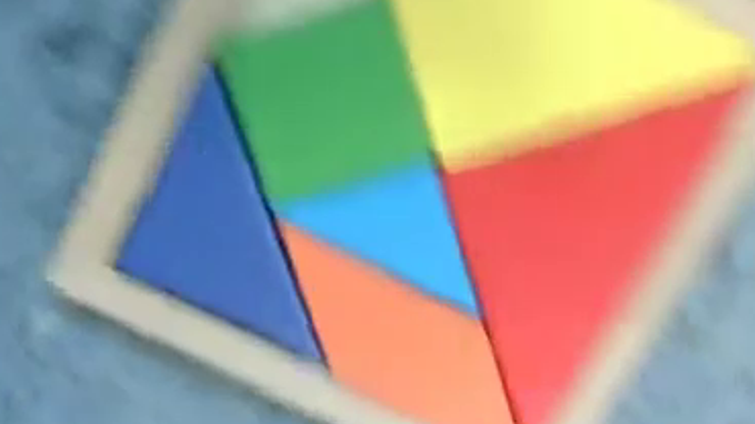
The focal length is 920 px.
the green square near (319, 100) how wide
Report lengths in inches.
About 1.4 in
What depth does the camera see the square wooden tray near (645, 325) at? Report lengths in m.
About 0.196 m
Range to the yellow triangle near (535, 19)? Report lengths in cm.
About 18.1 cm
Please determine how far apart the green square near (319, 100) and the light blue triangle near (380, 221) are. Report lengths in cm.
About 2.7 cm
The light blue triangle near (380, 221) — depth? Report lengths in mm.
About 189 mm
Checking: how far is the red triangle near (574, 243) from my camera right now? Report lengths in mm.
About 191 mm
